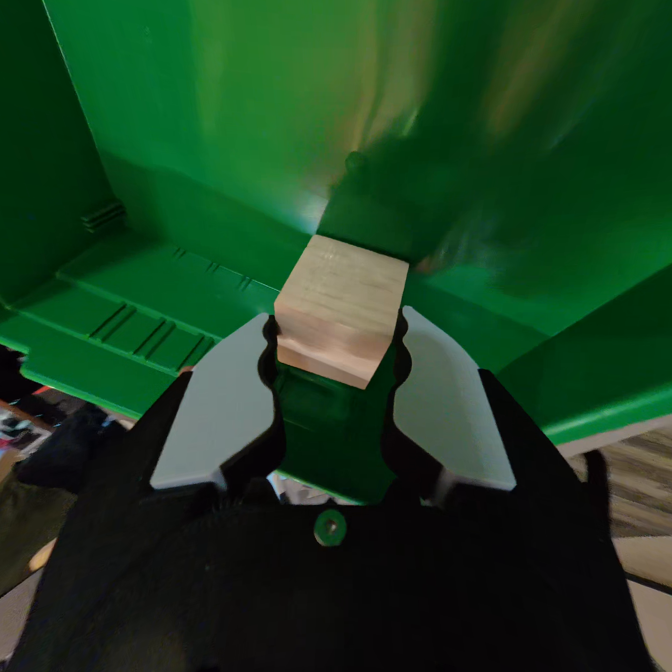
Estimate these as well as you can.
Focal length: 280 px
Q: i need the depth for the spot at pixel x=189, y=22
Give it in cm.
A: Around 10.0 cm
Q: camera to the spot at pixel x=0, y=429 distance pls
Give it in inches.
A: Around 67.2 in
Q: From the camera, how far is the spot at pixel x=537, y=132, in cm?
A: Around 9.5 cm
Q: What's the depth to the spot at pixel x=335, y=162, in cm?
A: Around 12.1 cm
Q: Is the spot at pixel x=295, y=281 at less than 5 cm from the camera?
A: No
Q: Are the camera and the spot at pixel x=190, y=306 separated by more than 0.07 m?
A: Yes
